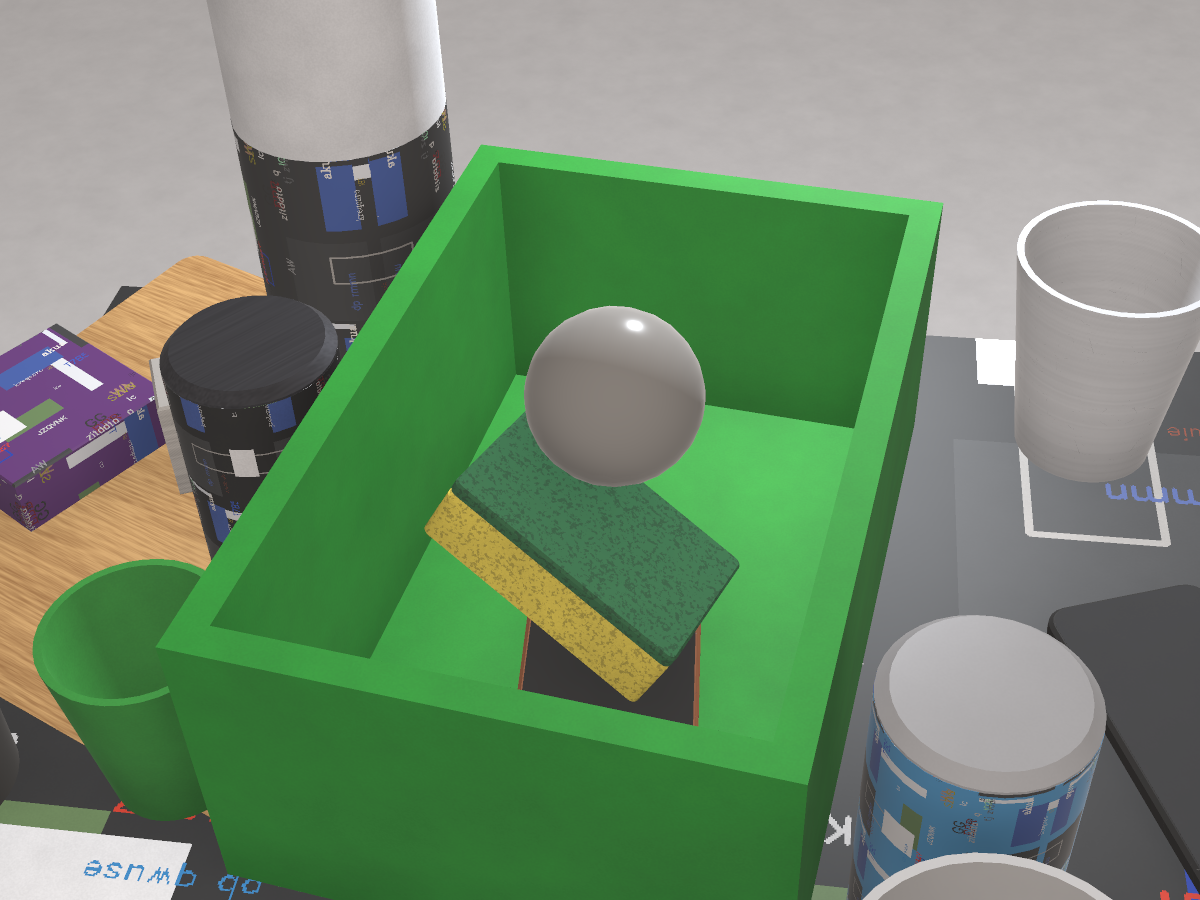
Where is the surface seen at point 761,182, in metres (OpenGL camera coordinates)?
(0.067, 0.112, -0.673)

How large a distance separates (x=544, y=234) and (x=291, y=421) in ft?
0.57

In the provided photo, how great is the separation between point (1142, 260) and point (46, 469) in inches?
18.97

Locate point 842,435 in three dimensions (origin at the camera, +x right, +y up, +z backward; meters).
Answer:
(0.110, 0.007, -0.729)

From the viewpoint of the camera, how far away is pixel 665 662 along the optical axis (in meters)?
0.57

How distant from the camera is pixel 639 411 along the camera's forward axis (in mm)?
563

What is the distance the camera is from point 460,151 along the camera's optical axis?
8.208ft

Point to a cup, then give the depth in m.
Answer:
[1096, 356], 0.650 m

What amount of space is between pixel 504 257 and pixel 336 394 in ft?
0.55

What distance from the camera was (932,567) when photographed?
0.67m

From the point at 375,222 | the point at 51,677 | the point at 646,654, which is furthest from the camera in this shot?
the point at 375,222

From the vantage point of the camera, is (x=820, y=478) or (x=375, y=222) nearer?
(x=375, y=222)

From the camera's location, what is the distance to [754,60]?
105.96 inches

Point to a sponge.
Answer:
(584,558)

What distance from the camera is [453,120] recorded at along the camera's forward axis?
2.57m

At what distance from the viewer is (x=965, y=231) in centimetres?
229.7

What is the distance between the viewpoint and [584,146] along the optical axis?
2.50 m

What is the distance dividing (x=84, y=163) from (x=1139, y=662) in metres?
2.21

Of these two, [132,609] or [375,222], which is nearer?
[132,609]
